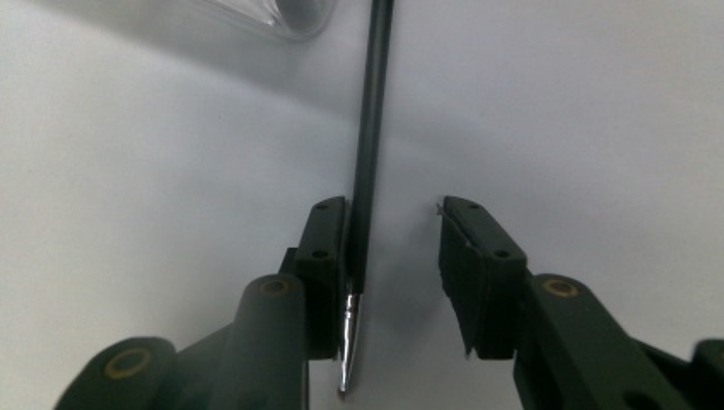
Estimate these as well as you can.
**Question:** Determine the distance from the pen at pixel x=367, y=171 to pixel x=540, y=322.
(A) 21 cm
(B) 9 cm
(C) 14 cm
(D) 6 cm
**Answer:** D

**Question:** If you measured from the camera, would pixel x=29, y=146 or pixel x=540, y=322 be closer?
(A) pixel x=540, y=322
(B) pixel x=29, y=146
**Answer:** A

**Question:** Depth of pixel x=209, y=81 from the viewer?
(A) 5 cm
(B) 22 cm
(C) 10 cm
**Answer:** C

**Question:** Determine whether pixel x=57, y=175 is positioned at a distance of less than 20 cm from the camera.
(A) No
(B) Yes
**Answer:** B

**Question:** distance from camera to the pen at pixel x=367, y=171?
(A) 30 cm
(B) 18 cm
(C) 10 cm
**Answer:** C

**Question:** distance from camera to pixel x=52, y=185?
(A) 7 cm
(B) 11 cm
**Answer:** B

**Question:** what is distance of pixel x=583, y=166 to the camera
(A) 10 cm
(B) 5 cm
**Answer:** A

**Question:** How far back from the lens is pixel x=612, y=166?
(A) 37 cm
(B) 10 cm
(C) 70 cm
(D) 20 cm
**Answer:** B

